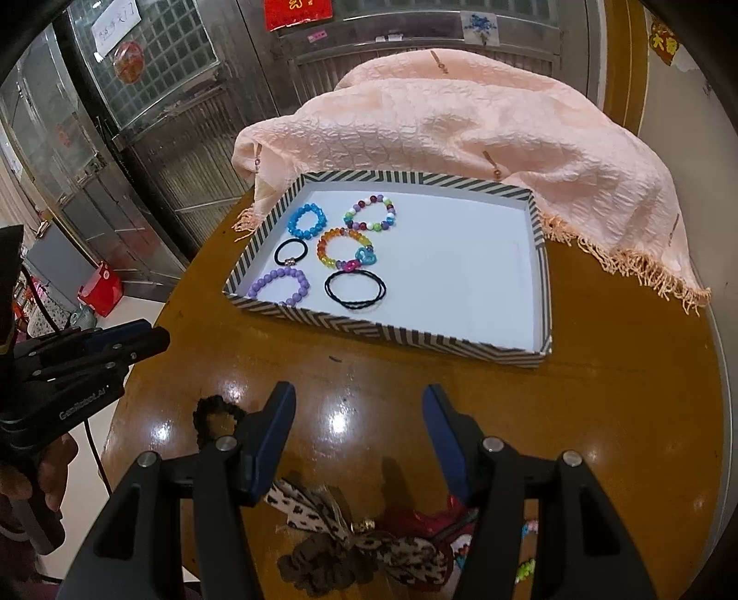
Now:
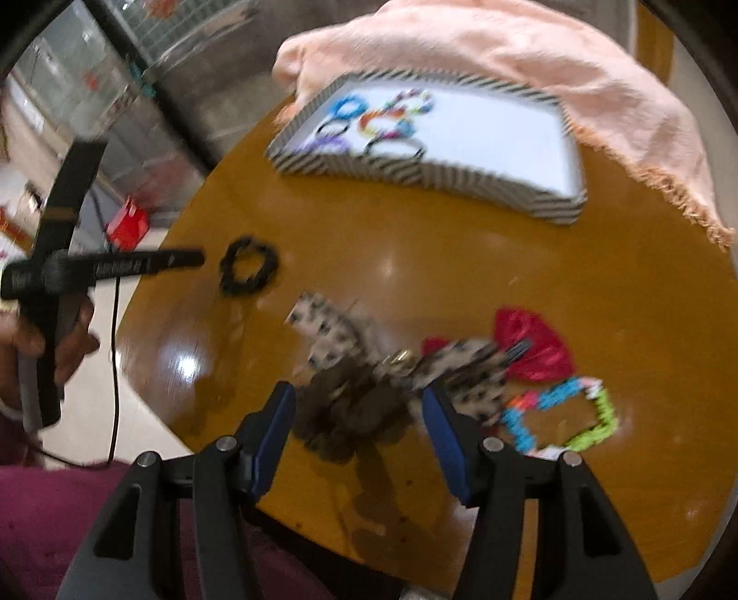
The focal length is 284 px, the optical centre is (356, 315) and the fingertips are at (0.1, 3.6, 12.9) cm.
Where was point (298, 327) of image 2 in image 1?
[275, 507]
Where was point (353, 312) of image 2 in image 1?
[320, 487]
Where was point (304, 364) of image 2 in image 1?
[284, 526]
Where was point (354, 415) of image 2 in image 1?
[331, 578]
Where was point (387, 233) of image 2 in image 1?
[348, 399]
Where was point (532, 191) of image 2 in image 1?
[498, 349]
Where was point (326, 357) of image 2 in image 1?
[301, 523]
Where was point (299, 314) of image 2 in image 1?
[274, 498]
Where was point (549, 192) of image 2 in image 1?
[516, 350]
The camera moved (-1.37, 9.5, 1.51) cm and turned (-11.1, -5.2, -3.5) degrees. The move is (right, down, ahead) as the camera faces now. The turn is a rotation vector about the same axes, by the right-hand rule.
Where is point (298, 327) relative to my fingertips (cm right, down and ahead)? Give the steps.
In image 1: (275, 507)
Lens distortion: too large to triangulate
Depth ≈ 18.4 cm
Right of the camera = (x - centre x) × depth / focal length = (298 - 356) × 18.4 / 284 = -3.8 cm
Down from the camera = (y - centre y) × depth / focal length = (327 - 315) × 18.4 / 284 = 0.8 cm
Offset = (right, down, depth) - fingertips = (-3.8, 0.8, 18.4) - (0.1, 3.6, 12.9) = (-3.9, -2.8, 5.5) cm
Between the fingers? no
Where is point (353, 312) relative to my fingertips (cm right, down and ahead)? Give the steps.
In image 1: (320, 487)
Lens distortion: too large to triangulate
Depth ≈ 21.2 cm
Right of the camera = (x - centre x) × depth / focal length = (353 - 356) × 21.2 / 284 = -0.2 cm
Down from the camera = (y - centre y) × depth / focal length = (312 - 315) × 21.2 / 284 = -0.2 cm
Offset = (right, down, depth) - fingertips = (-0.2, -0.2, 21.2) - (0.1, 3.6, 12.9) = (-0.3, -3.8, 8.3) cm
Between the fingers? no
